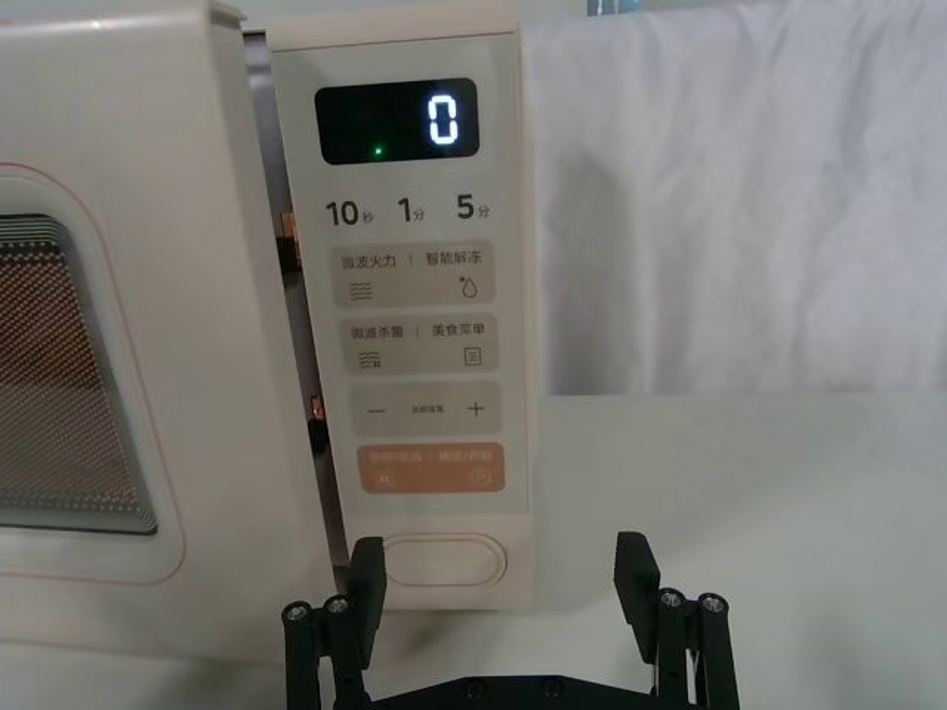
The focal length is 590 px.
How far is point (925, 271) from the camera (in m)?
0.510
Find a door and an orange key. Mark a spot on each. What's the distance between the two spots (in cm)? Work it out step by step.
Door: at (193, 298), depth: about 16.2 cm
Orange key: at (429, 468), depth: about 23.5 cm
Offset in the image plane: about 8.6 cm
Depth offset = 23.5 - 16.2 = 7.3 cm
Straight-line distance = sqrt(offset in the image plane^2 + depth offset^2) = sqrt(8.6^2 + 7.3^2) = 11.3 cm
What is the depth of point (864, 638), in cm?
25.4
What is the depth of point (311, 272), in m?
0.209
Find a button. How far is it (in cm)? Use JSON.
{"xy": [440, 562], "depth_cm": 25.2}
